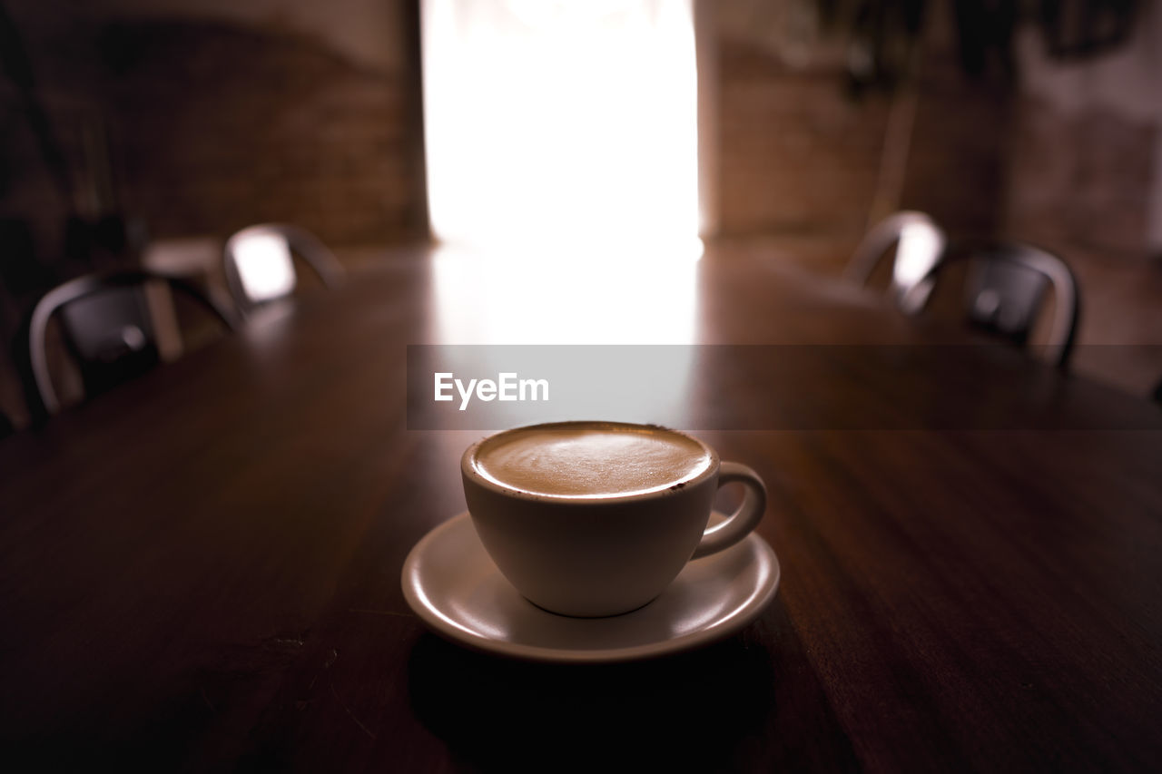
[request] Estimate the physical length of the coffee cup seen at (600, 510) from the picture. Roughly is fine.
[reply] 12 cm
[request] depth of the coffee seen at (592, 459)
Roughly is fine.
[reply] 44 cm
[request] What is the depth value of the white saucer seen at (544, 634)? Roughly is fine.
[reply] 39 cm
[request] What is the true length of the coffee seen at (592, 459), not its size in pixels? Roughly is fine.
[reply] 10 cm
